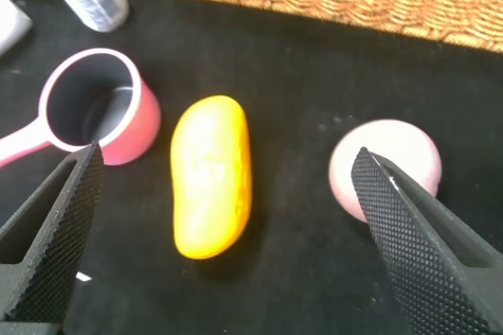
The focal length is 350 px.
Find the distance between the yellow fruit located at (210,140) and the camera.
Somewhere near 9.3 inches.
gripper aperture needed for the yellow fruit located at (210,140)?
Close to 2.2 inches.
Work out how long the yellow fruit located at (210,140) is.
4.4 inches, roughly.
